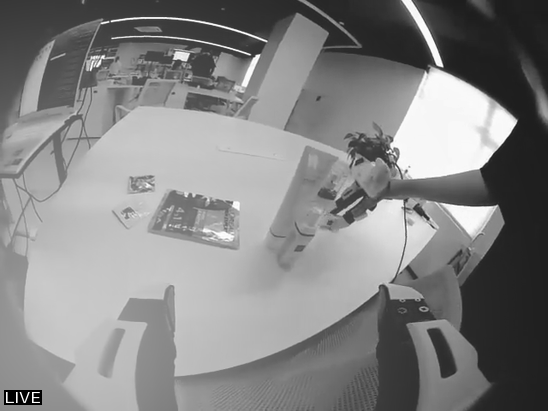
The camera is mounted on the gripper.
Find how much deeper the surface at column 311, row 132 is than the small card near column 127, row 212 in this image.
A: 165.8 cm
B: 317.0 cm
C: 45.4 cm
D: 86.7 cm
B
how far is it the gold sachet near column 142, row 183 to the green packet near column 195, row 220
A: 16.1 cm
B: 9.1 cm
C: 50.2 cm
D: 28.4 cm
A
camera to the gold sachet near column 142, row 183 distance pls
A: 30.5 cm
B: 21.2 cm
A
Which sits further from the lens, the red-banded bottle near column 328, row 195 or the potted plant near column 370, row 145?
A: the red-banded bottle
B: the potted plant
B
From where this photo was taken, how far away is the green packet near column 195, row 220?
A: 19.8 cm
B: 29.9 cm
B
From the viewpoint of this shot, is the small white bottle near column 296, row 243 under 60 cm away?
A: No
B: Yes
B
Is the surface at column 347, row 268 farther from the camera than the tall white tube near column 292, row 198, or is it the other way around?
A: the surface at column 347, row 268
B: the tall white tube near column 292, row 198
A
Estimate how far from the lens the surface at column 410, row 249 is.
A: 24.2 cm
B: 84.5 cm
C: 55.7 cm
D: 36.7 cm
C
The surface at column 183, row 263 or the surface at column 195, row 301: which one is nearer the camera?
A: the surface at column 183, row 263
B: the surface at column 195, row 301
B
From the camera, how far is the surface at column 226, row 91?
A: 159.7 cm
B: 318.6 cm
B
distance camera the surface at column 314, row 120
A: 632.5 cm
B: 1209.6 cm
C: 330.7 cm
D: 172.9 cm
C
